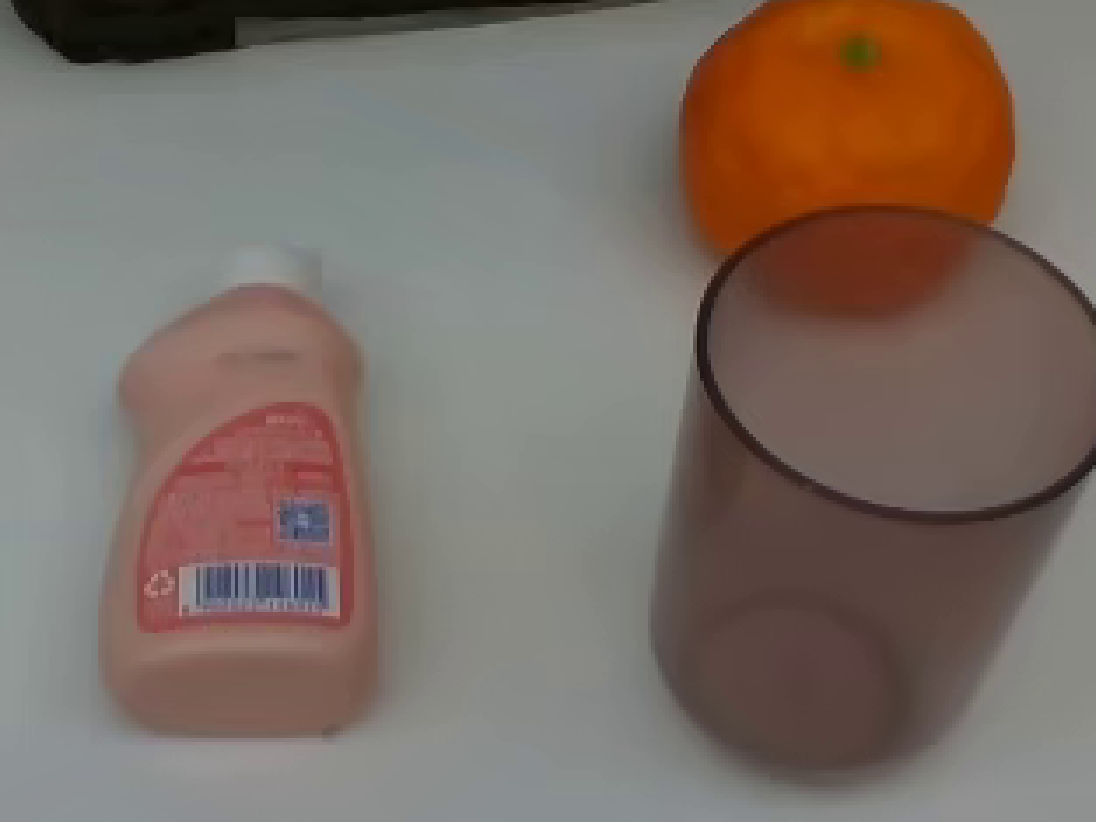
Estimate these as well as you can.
Does the width of the pink bottle fall short of 3 cm?
(A) Yes
(B) No
B
To put the pink bottle where the mandarin is, should it go right or left in the photo?
(A) left
(B) right
B
To head to the pink bottle, should the mandarin move down or up in the image?
(A) up
(B) down
B
